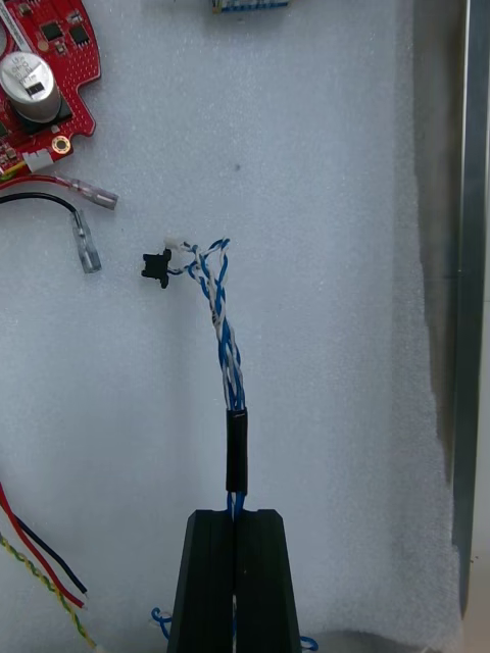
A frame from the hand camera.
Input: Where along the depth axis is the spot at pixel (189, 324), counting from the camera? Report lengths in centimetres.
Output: 16.5 centimetres.
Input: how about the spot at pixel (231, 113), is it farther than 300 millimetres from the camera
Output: No.
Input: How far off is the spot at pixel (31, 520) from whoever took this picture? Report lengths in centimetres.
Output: 16.7 centimetres.
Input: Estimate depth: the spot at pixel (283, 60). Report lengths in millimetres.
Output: 156 millimetres.
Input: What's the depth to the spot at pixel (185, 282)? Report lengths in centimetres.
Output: 16.2 centimetres.
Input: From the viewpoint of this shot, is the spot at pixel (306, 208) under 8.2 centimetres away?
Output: No.
